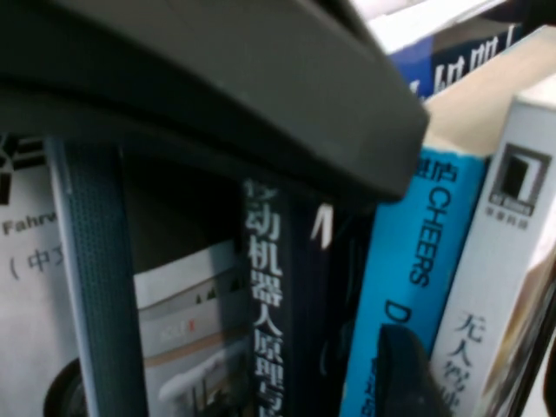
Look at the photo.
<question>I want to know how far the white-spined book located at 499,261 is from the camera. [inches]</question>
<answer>Around 4 inches</answer>
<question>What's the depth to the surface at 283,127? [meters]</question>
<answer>Around 0.06 meters</answer>
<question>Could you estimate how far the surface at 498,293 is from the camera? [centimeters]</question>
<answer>Around 10 centimeters</answer>
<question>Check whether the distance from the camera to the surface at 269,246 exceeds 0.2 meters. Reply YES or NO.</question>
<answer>NO</answer>
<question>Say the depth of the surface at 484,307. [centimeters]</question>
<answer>Around 10 centimeters</answer>
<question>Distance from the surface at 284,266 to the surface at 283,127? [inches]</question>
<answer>Around 2 inches</answer>
